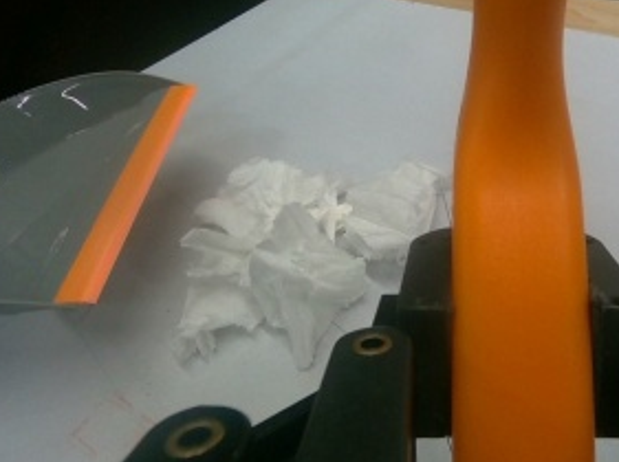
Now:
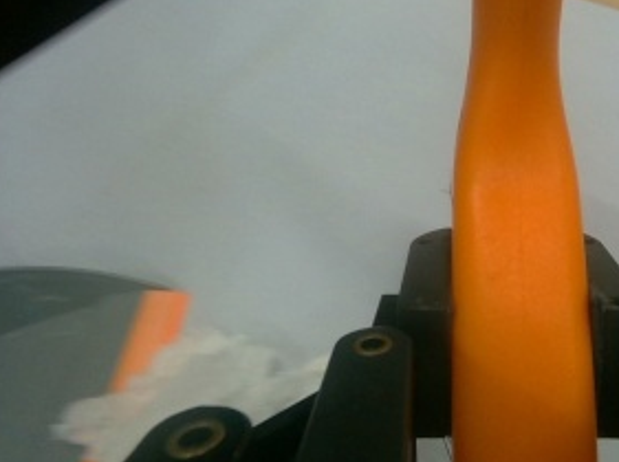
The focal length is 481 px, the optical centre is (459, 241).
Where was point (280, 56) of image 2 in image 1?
[300, 58]
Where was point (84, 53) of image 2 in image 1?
[176, 68]
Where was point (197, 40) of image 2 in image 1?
[247, 55]
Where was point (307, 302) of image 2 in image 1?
[306, 164]
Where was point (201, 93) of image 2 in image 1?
[249, 80]
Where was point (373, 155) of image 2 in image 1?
[352, 98]
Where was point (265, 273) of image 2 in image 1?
[283, 155]
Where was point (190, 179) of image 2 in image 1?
[240, 119]
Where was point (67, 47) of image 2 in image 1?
[164, 66]
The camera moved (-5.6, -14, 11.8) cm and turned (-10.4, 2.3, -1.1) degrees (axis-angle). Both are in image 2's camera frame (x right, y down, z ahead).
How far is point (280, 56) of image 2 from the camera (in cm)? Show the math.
Same point in image 1: (300, 58)
Lens distortion: small
With the camera's turn undone = (300, 58) rotated by (10.4, -2.3, 1.1) degrees = (267, -58)
Parallax in y = -58 − 56 = -114 px
Pixels from centre = -58 − 241 = -299 px
Depth = (focal length × move down − pixels from centre × move ahead) ÷ parallax = (481 × (-14) − (-299) × 11.8) ÷ (-114) = (-6734 − (-3528.2)) ÷ (-114) = -3205.8 ÷ (-114) = 28.1 cm
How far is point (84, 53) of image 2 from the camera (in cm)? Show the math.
Same point in image 1: (176, 68)
Lens distortion: small
With the camera's turn undone = (176, 68) rotated by (10.4, -2.3, 1.1) degrees = (126, -52)
Parallax in y = -52 − 53 = -105 px
Pixels from centre = -52 − 241 = -293 px
Depth = (focal length × move down − pixels from centre × move ahead) ÷ parallax = (481 × (-14) − (-293) × 11.8) ÷ (-105) = (-6734 − (-3457.4)) ÷ (-105) = -3276.6 ÷ (-105) = 31.2 cm
